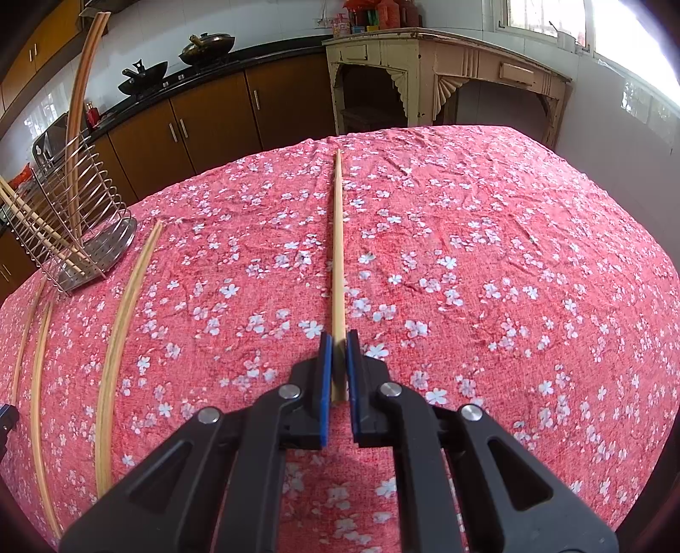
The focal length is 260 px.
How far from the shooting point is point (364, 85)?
3.297 feet

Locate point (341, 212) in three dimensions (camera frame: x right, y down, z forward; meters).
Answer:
(0.001, -0.048, 0.186)

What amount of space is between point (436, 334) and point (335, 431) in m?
0.067

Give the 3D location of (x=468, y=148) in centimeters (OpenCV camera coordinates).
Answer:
(16.4, -16.5, 27.4)

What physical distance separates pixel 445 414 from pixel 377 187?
0.609ft

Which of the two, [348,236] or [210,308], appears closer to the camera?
[210,308]

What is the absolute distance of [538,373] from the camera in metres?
0.099

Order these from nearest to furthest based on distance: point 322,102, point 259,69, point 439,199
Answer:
point 439,199 < point 259,69 < point 322,102

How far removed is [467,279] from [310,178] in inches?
6.45

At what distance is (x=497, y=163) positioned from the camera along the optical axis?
0.247 meters

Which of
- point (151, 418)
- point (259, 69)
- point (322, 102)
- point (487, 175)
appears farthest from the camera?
point (322, 102)

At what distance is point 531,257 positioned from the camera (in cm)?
15.0

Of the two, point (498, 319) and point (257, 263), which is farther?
point (257, 263)

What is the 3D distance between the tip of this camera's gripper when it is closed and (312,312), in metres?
0.025

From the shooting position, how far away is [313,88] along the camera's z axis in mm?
991

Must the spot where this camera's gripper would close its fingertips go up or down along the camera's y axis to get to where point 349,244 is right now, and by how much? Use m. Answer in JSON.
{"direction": "up", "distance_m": 0.058}

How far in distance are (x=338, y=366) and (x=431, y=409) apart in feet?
0.173

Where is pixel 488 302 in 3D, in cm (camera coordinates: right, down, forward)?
(8.5, 1.4, 13.1)

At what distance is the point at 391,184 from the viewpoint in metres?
0.215

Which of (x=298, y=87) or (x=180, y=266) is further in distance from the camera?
(x=298, y=87)

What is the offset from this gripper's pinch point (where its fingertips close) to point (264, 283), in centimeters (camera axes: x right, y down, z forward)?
(-4.6, -3.3, 2.3)

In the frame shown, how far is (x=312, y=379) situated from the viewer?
8.8 cm

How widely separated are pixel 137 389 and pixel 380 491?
0.138 metres

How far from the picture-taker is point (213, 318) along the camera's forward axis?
0.137 metres

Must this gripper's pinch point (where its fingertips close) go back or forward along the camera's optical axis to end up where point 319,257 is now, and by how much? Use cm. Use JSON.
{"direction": "forward", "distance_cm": 3.4}

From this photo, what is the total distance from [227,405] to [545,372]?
16.1 cm

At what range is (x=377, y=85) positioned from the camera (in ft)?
3.424
